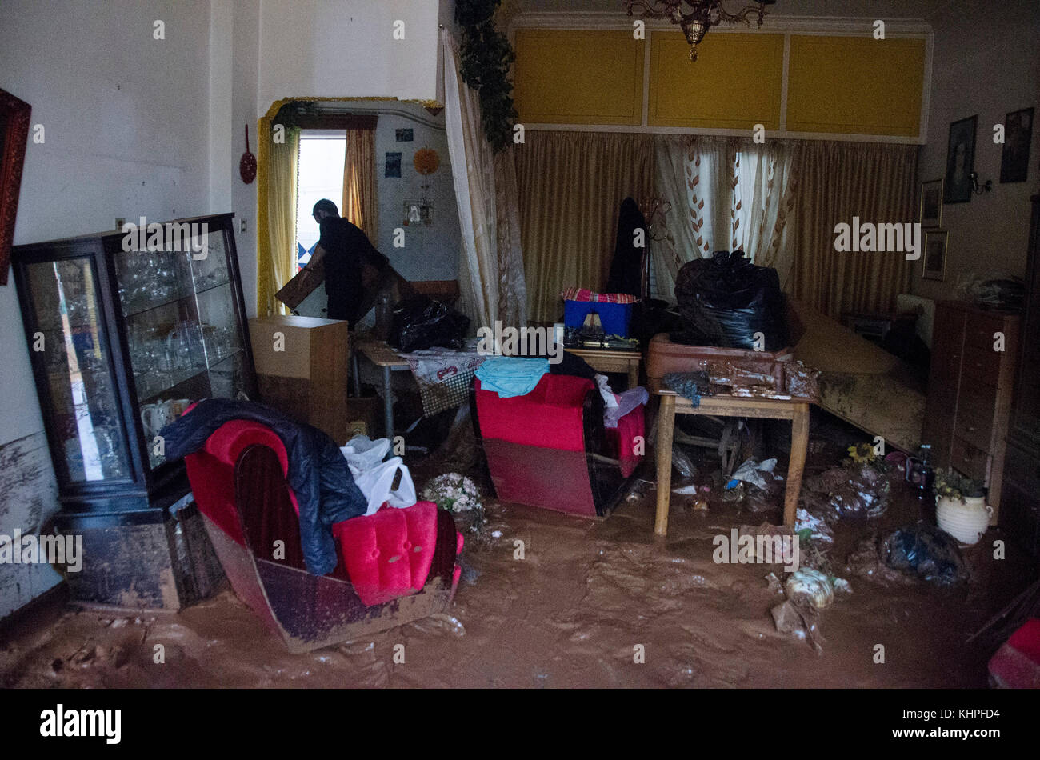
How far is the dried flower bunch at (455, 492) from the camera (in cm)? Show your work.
Edges: (421, 495), (480, 495)
Actual size ≈ 33.6 cm
Size in pixels = 480 - 421 = 59 px
Focal length ≈ 760 px
Depth = focal length * actual size / size in pixels = 760 * 33.6 / 59 = 432.8 cm
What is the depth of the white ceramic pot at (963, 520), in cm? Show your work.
Edges: (935, 518), (990, 518)
Actual size ≈ 31.2 cm
Size in pixels = 990 - 935 = 55 px
Depth = focal length * actual size / size in pixels = 760 * 31.2 / 55 = 431.1 cm
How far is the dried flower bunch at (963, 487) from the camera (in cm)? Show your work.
Edges: (934, 480), (985, 492)
Actual size ≈ 30.4 cm
Size in pixels = sqrt((985 - 934)^2 + (492 - 480)^2) = 52 px
Depth = focal length * actual size / size in pixels = 760 * 30.4 / 52 = 444.3 cm
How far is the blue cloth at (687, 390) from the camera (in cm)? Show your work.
Edges: (662, 384), (710, 384)
Actual size ≈ 26.5 cm
Size in pixels = 710 - 662 = 48 px
Depth = focal length * actual size / size in pixels = 760 * 26.5 / 48 = 419.6 cm
